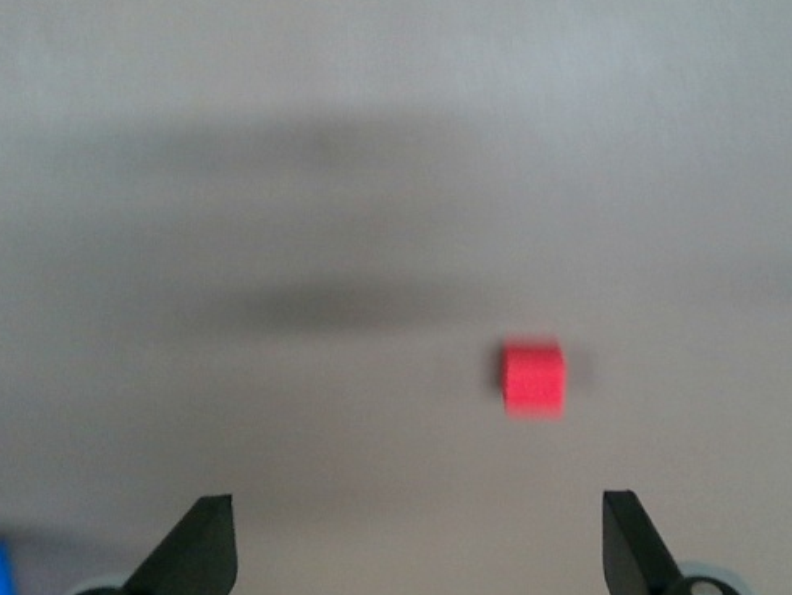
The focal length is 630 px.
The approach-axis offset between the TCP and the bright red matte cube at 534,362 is 22cm.
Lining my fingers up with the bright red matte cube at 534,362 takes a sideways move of 6cm to the right.
